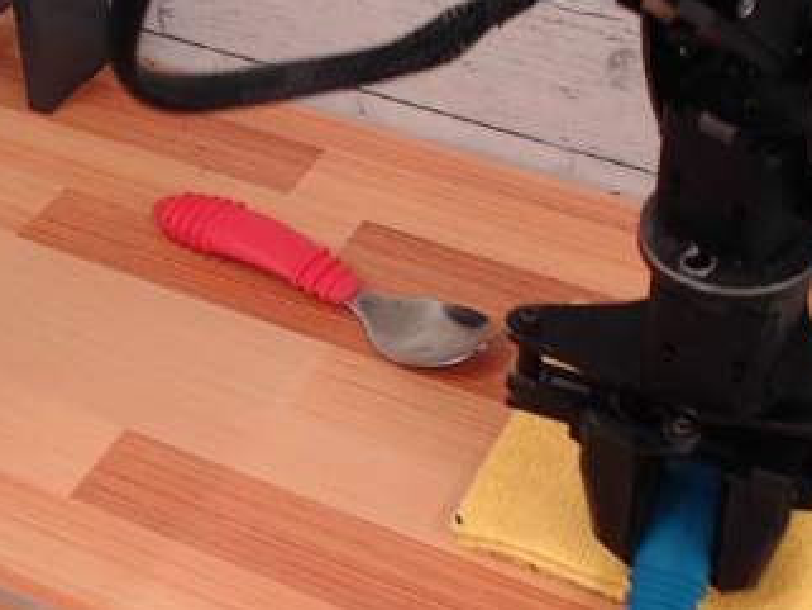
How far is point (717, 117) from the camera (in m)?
0.302
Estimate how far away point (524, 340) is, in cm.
37.5
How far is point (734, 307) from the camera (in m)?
0.321
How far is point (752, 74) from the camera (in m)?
0.311
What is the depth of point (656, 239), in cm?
32.9
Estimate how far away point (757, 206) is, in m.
0.306
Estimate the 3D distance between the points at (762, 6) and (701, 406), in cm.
12.3
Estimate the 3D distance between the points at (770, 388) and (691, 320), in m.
0.033
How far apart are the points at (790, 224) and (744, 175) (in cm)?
1.9
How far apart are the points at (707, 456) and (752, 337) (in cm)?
5.1
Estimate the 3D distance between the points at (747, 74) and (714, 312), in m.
0.053
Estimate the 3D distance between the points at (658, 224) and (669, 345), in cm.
3.1
